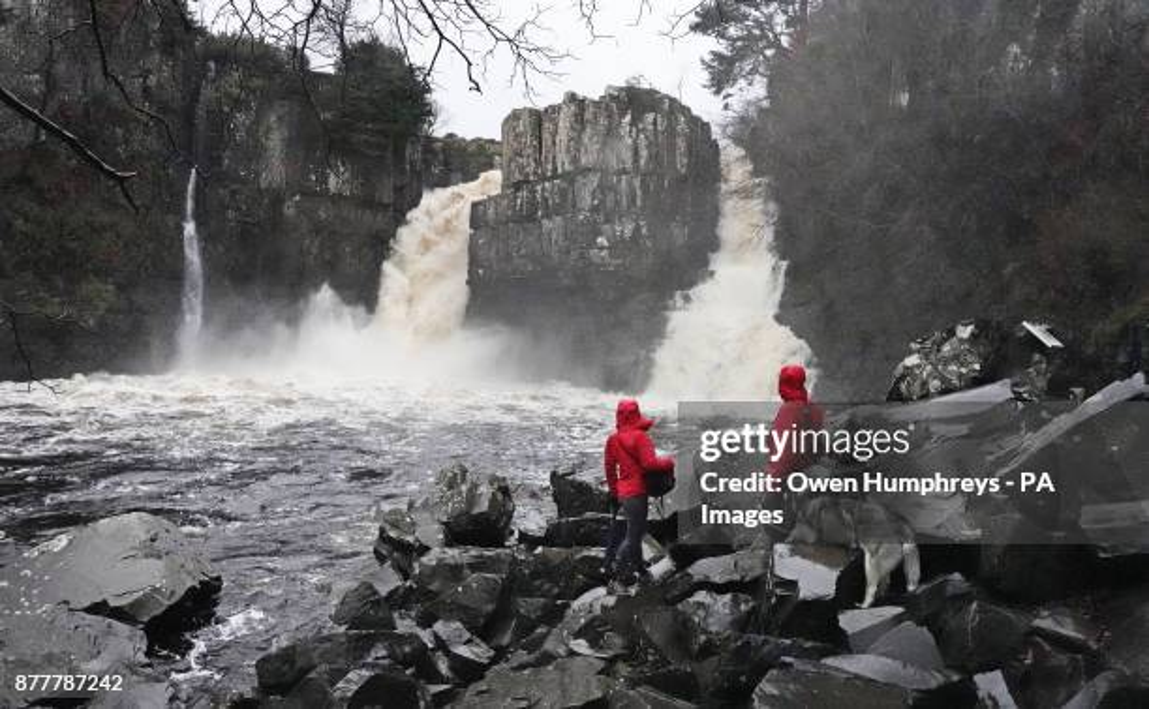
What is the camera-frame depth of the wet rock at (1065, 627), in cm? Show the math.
Edges: (1033, 618), (1099, 648)
True size across the line of sight ≈ 39.5 cm
Apparent size = √((1099 - 1033)² + (648 - 618)²) = 72 px
Focal length ≈ 760 px
Distance = focal length × true size / apparent size = 760 × 39.5 / 72 = 416.9 cm
